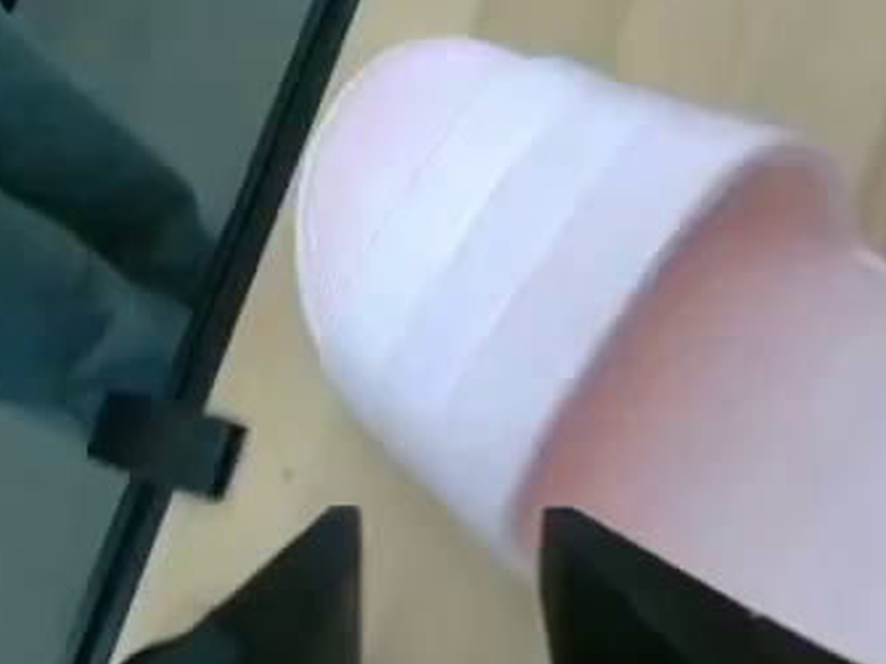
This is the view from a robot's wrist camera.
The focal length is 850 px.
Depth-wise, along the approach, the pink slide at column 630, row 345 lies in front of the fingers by 0.056 m.
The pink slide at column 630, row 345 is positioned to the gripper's right.
